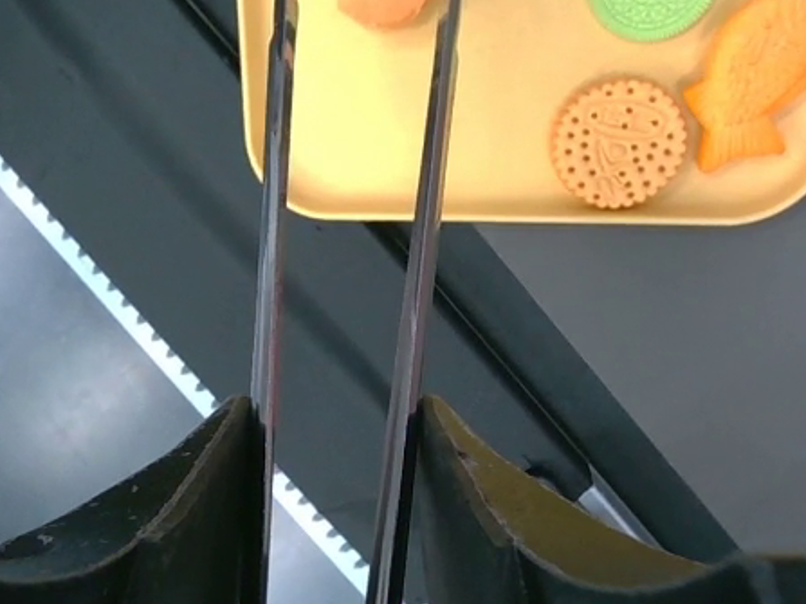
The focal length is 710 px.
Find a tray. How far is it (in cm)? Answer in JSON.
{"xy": [534, 42], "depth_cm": 26.9}
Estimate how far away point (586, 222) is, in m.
0.271
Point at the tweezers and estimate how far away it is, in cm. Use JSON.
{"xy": [249, 570], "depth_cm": 12.7}
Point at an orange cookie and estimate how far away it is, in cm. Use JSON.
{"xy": [622, 132], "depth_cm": 26.0}
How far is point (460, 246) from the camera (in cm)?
31.0
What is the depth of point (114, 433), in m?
0.368
